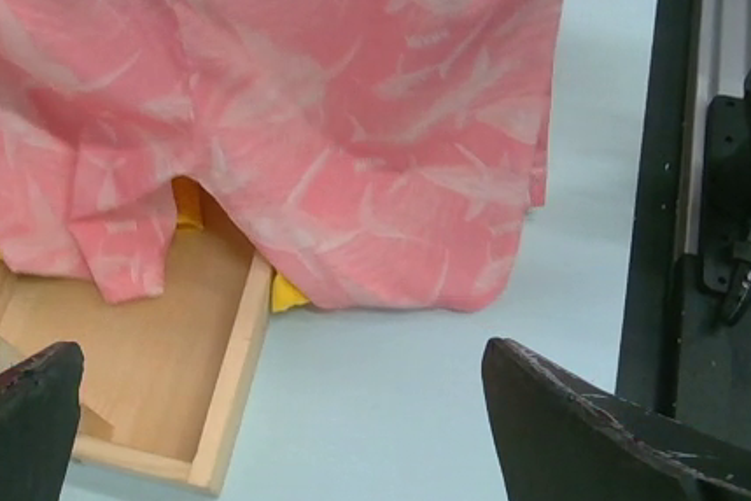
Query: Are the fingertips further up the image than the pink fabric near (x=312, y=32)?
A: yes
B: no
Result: B
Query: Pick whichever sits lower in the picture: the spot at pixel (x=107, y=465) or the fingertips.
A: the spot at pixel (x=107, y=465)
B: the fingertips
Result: A
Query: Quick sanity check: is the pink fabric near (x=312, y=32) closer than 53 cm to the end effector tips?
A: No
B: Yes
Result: B
